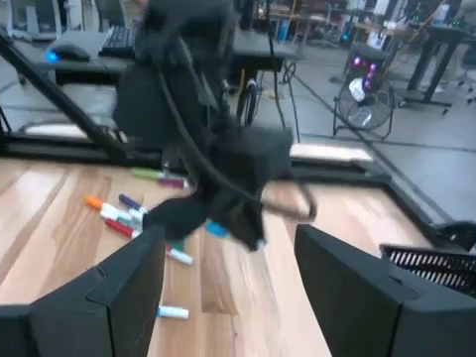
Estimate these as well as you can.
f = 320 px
**need to line the fingers up with the loose markers at [120, 212], which way, left or right?**
left

**camera to the loose markers at [120, 212] distance pls
Report lengths in metres.**
0.46

